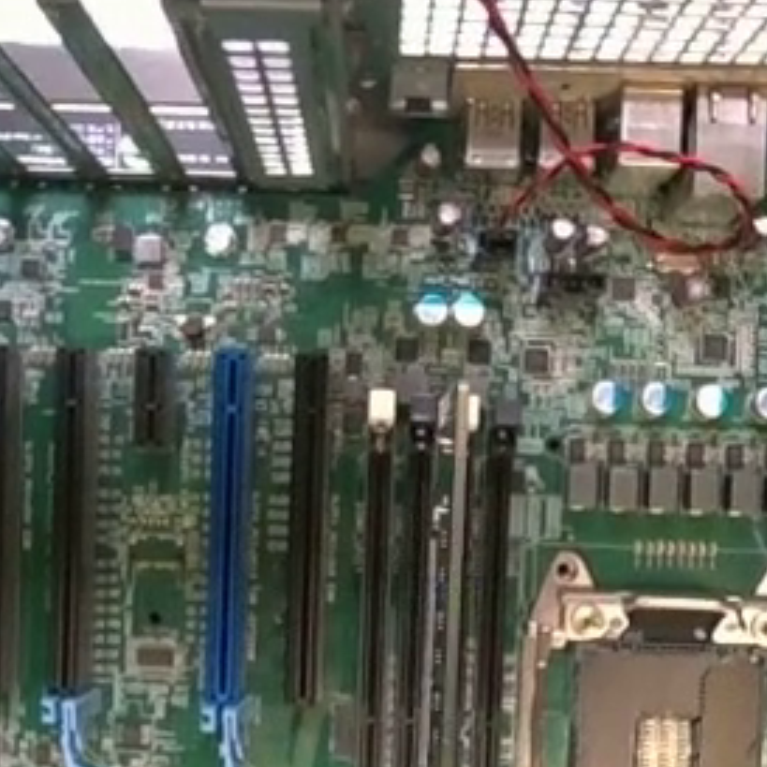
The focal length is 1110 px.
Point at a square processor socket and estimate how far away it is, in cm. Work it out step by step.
Location: (667, 765)
Edge pixels: (573, 751), (758, 760)
Apparent size = √((758 - 573)² + (760 - 751)²) = 185 px
Actual size ≈ 4.9 cm
Distance = focal length × actual size / apparent size = 1110 × 4.9 / 185 = 29.4 cm
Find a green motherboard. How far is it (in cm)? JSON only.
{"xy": [386, 408], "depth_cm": 27.1}
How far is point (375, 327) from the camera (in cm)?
29.0
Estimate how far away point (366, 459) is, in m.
0.290
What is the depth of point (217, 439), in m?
0.283
